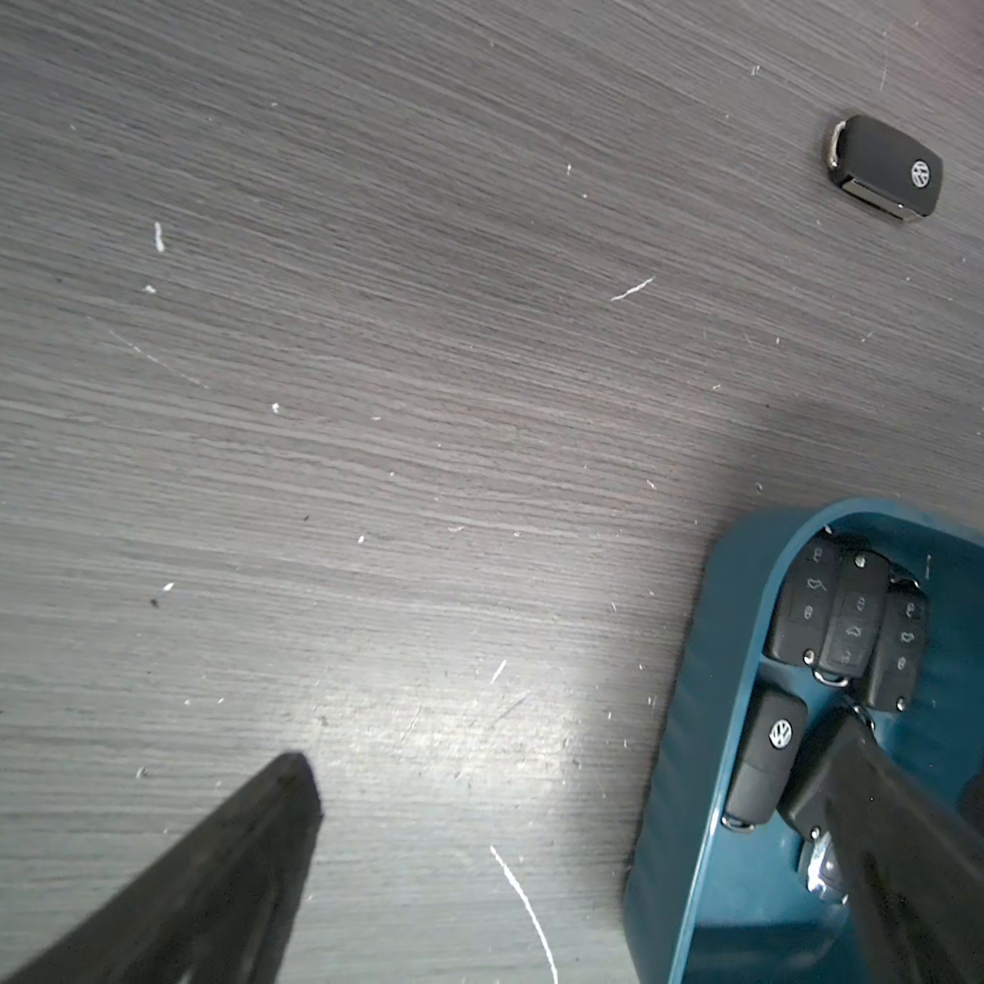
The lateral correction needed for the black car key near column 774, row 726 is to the right.
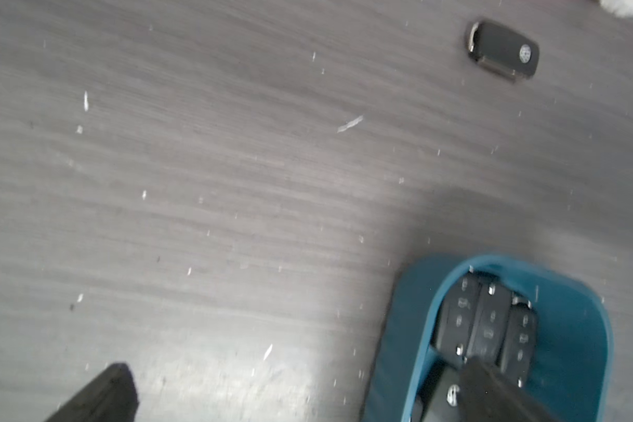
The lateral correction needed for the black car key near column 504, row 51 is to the right.
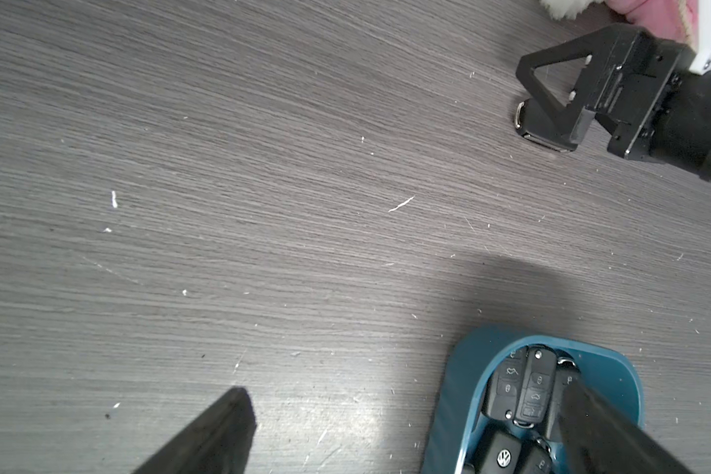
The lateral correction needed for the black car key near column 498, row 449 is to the right.
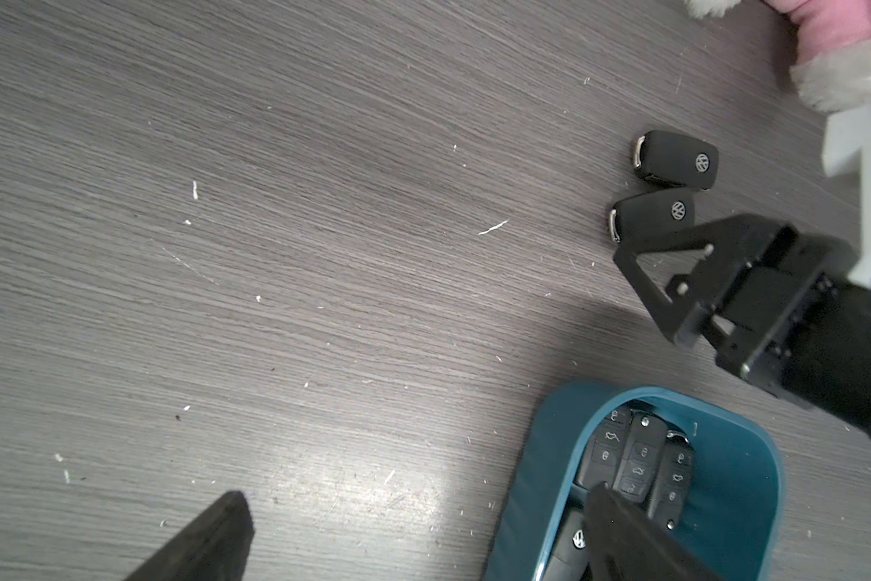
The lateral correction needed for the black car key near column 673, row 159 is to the right.
